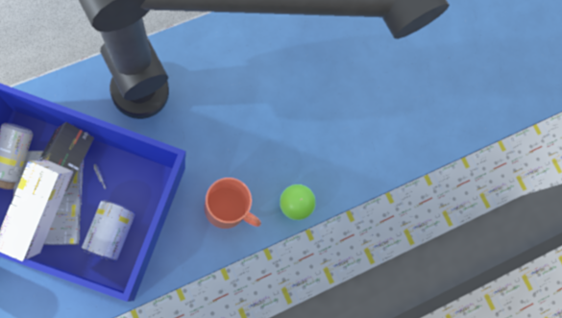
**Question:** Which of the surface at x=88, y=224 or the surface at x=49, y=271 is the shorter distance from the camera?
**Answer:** surface at x=49, y=271

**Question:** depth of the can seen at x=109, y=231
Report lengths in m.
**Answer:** 1.25

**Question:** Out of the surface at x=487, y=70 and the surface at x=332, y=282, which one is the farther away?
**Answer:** surface at x=332, y=282

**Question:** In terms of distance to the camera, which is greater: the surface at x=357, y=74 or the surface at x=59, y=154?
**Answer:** surface at x=357, y=74

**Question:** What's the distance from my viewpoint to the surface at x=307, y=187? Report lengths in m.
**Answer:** 1.36

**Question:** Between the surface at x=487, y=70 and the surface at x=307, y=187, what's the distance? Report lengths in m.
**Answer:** 0.55

